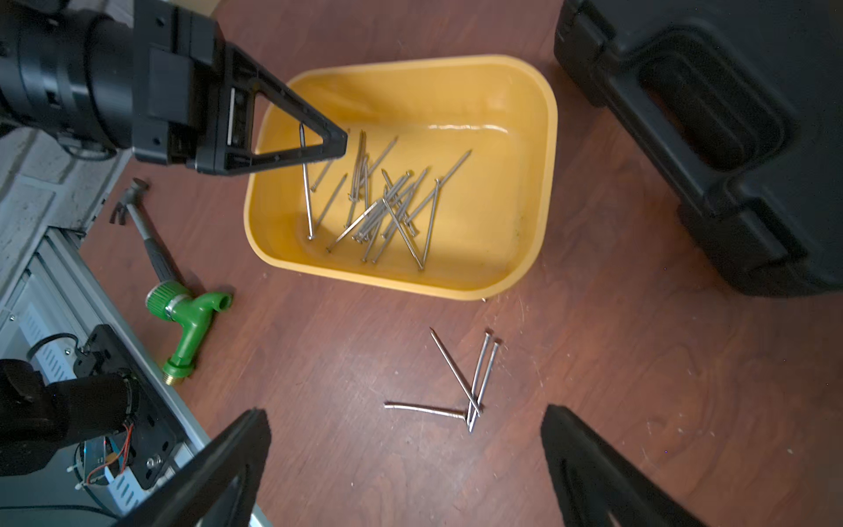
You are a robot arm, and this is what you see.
**Question:** How far is the handle located at (730,136) from where the fingertips are? (in cm) Leave out the unit.
**Answer:** 25.3

**Question:** How far is the green plastic tap located at (192,315) from where the fingertips are? (in cm) Leave out the unit.
**Answer:** 32.8

**Question:** How far is the shallow yellow plastic storage box located at (549,136) from where the fingertips are? (in cm) Leave out the unit.
**Answer:** 18.8

